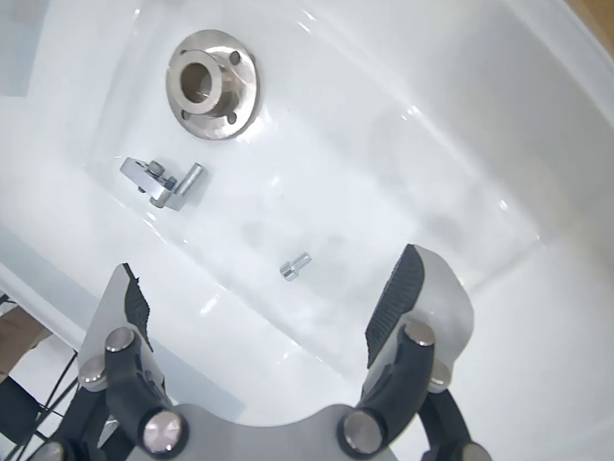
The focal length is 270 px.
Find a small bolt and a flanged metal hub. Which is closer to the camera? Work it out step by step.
Small bolt: pixel (289, 270), depth ≈ 19.4 cm
Flanged metal hub: pixel (210, 79), depth ≈ 15.4 cm
Compare the depths: 15.4 < 19.4
Closer to the camera: flanged metal hub
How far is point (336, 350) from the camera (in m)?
0.217
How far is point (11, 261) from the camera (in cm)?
25.5
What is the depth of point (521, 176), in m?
0.141
